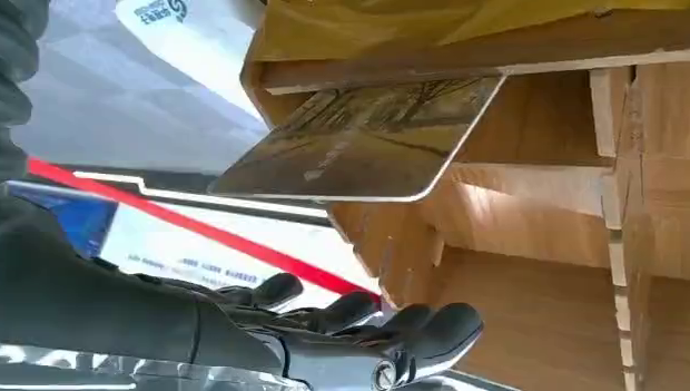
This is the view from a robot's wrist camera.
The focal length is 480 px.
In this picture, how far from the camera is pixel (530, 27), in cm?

About 10.3 centimetres

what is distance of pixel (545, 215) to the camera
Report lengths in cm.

About 20.5 centimetres

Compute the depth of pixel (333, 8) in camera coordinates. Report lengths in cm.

About 14.4 centimetres

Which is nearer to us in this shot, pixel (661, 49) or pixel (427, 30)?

Pixel (661, 49)

